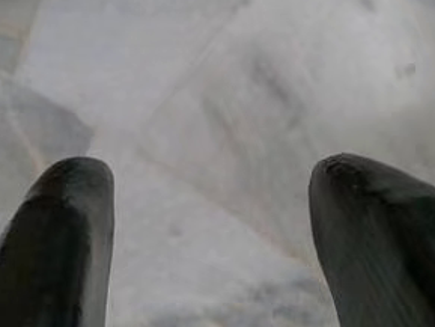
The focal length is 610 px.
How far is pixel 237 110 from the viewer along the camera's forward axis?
765 millimetres

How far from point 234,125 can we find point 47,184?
68.5cm

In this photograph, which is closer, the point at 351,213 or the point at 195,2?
the point at 351,213

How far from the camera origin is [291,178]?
0.76m

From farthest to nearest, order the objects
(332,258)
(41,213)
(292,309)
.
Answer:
(292,309)
(332,258)
(41,213)

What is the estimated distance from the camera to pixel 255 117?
0.77 m

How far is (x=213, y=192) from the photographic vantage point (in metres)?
0.74

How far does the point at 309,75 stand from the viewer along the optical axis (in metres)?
0.79

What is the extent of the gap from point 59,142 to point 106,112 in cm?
6.9

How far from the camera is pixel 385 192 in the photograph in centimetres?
8.2

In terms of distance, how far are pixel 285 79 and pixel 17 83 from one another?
33.8 cm

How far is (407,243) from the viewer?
73 millimetres

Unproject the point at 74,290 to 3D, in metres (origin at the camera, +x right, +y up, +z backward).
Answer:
(-0.015, -0.013, -0.062)

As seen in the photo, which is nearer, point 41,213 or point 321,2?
point 41,213

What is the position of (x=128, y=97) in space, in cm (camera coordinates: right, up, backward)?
(-11.2, 8.3, -75.0)

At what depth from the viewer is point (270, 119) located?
2.522 ft

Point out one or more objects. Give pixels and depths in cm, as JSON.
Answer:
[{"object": "marble floor", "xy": [276, 49], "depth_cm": 78.9}]

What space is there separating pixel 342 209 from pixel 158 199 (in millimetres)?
645
